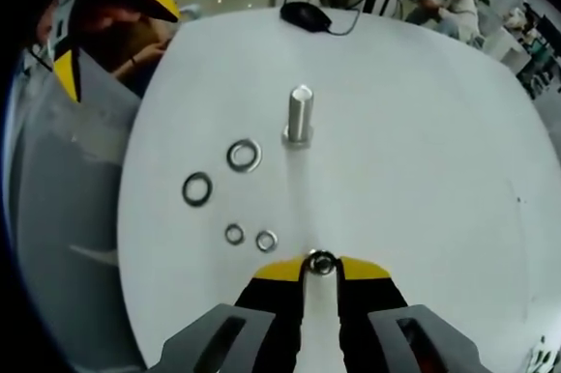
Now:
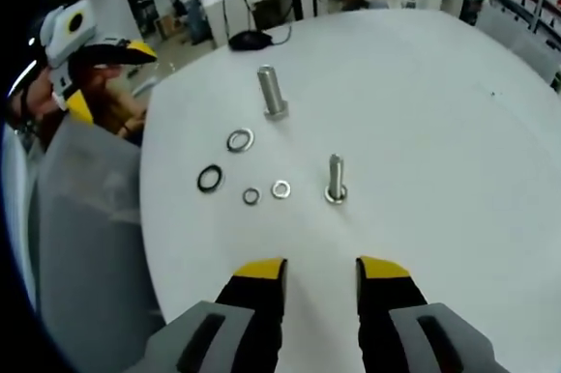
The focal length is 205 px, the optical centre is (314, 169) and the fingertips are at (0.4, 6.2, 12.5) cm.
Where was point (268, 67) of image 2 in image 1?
[307, 94]
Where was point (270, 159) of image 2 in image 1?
[268, 198]
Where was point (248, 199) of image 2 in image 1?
[230, 237]
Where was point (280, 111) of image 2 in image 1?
[300, 141]
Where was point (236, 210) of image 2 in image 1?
[215, 242]
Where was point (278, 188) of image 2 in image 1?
[264, 239]
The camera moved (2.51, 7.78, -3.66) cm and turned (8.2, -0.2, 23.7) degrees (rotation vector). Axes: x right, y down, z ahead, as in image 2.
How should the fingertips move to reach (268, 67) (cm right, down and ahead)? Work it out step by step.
Match in image 1: (307, 94)
Lens distortion: too large to triangulate
Estimated depth ≈ 19.7 cm
Right of the camera ≈ -4.9 cm
Down from the camera ≈ -11.0 cm
From the fingertips = (right, down, depth) - fingertips = (-4.9, -11.0, 19.7) - (0.4, 6.2, 12.5) = (-5.3, -17.2, 7.2) cm
Is that point where the fingertips would close? no
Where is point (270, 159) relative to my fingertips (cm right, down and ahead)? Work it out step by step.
Match in image 1: (268, 198)
Lens distortion: small
Without the rotation = (268, 198) rotated by (-8.2, 0.2, -23.7) degrees = (289, 245)
Shift in y = 245 - 159 = 86 px
Pixels from centre = 245 - 169 = 76 px
Depth = (focal length × move down - pixels from centre × move ahead) / shift = (205 × 7.78 - 76 × (-3.66)) / 86 = (1594.9 - (-278.16)) / 86 = 1873.06 / 86 = 21.8 cm
Right of the camera = (x - centre x) × depth / focal length = (270 - 314) × 21.8 / 205 = -4.7 cm
Down from the camera = (y - centre y) × depth / focal length = (159 - 169) × 21.8 / 205 = -1.1 cm
From the fingertips = (right, down, depth) - fingertips = (-4.7, -1.1, 21.8) - (0.4, 6.2, 12.5) = (-5.1, -7.3, 9.3) cm
Is that point where the fingertips would close? no
